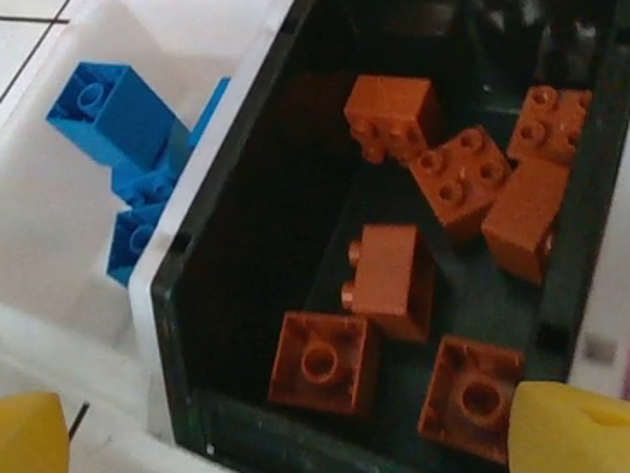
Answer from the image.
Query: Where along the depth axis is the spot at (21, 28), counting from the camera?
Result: 474 millimetres
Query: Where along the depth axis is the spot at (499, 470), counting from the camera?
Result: 221 millimetres
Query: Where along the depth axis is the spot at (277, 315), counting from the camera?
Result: 260 millimetres
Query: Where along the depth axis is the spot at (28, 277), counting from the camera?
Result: 303 millimetres
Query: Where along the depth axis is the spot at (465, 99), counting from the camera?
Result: 285 millimetres
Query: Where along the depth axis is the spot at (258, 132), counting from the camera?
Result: 229 millimetres
